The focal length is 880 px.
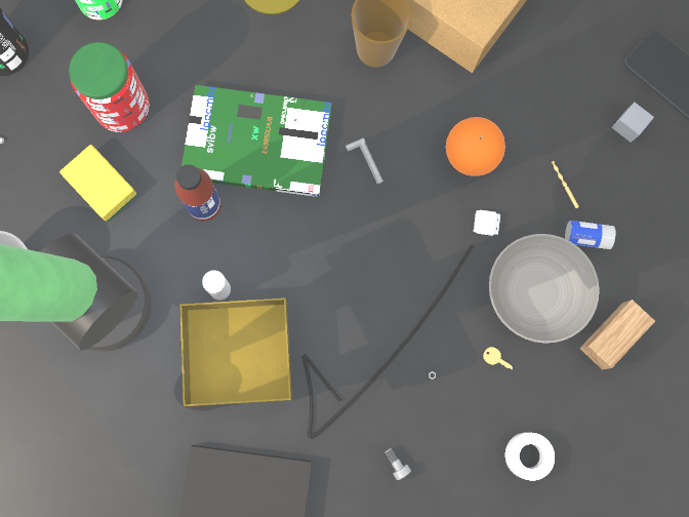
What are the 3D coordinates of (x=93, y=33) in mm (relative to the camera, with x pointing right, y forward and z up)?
(-370, 1282, 332)

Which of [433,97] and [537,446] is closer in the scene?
[537,446]

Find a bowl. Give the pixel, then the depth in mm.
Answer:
[543,288], 1232 mm

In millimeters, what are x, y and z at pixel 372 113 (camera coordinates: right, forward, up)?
(41, 1273, 210)

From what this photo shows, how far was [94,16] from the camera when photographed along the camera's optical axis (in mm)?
1272

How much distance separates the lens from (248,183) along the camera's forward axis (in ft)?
4.041

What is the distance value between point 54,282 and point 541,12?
0.816 m

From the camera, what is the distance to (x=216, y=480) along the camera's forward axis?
1.156 m

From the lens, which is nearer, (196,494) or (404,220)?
(196,494)

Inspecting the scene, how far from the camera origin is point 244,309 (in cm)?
121.6

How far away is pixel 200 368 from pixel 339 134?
387 mm

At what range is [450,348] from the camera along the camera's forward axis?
1.218 m

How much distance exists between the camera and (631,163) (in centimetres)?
127.1

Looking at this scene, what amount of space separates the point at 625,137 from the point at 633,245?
157 millimetres

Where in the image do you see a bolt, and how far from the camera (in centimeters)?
(397,466), 117.2 centimeters

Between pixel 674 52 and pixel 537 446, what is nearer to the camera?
pixel 537 446

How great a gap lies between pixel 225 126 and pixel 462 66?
0.358m

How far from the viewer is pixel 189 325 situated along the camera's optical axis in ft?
3.968

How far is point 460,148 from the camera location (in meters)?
1.198
